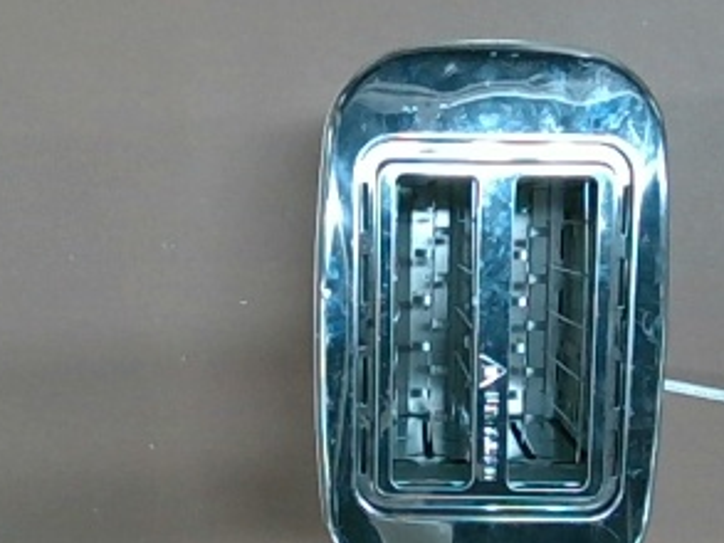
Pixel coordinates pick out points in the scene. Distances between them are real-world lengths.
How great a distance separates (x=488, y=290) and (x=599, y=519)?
0.380ft

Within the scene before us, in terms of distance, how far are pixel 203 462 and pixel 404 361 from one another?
22.3cm

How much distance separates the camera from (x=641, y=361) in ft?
1.37

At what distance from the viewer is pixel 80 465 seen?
60.9 cm

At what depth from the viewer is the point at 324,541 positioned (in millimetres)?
606

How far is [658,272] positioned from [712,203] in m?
0.20

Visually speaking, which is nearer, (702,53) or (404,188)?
(404,188)

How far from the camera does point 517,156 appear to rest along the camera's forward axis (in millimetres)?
409

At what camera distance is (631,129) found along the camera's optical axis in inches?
16.11

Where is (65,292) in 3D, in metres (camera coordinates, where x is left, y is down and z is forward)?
(0.184, 0.014, 0.603)

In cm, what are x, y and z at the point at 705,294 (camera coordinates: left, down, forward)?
(-21.5, 1.5, 58.9)

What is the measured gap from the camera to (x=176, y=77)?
59.5 centimetres

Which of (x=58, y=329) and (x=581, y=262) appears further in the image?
(x=58, y=329)

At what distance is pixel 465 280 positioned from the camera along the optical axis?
0.43m

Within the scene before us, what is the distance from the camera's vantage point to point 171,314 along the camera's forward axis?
0.60 m

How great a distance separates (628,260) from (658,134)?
0.06 metres

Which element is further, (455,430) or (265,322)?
(265,322)
